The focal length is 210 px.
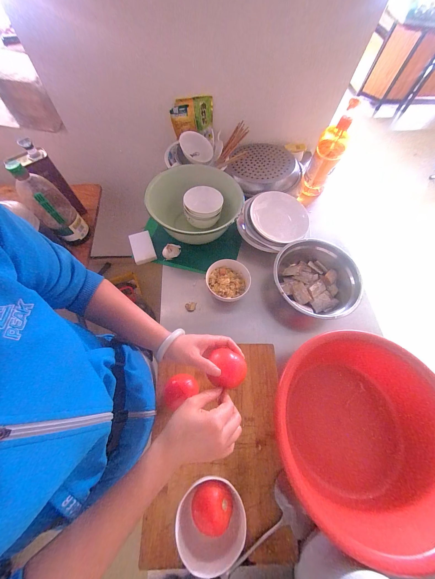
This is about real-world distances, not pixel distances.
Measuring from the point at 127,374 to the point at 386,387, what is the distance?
0.57 metres

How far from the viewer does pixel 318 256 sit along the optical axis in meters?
0.62

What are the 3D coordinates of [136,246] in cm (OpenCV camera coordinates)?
(-23.6, -12.6, 62.1)

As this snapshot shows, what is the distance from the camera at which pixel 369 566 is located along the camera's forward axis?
30.6 centimetres

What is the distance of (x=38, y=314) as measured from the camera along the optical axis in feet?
0.71

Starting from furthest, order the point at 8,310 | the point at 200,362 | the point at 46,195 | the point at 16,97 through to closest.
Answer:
the point at 16,97, the point at 46,195, the point at 200,362, the point at 8,310

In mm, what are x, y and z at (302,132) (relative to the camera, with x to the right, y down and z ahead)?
(413, -764, 1037)

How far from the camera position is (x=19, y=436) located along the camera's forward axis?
166 mm

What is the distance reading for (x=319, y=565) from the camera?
13.63 inches

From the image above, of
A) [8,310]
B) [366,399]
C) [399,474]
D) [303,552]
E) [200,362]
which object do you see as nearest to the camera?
[8,310]

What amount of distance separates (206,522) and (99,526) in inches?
7.27

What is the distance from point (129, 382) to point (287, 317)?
1.555ft

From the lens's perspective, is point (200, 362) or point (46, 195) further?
point (46, 195)

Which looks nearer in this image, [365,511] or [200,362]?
[200,362]

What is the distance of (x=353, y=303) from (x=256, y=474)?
43.9cm

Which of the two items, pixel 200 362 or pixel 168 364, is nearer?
pixel 200 362

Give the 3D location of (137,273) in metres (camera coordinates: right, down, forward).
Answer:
(-0.508, -0.105, 1.362)

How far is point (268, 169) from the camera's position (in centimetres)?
74.3

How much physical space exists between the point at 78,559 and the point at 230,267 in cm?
53.2

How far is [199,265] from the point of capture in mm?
636

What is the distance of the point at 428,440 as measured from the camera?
0.42 metres

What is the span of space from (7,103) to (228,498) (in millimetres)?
1225

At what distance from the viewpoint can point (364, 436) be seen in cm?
47.9
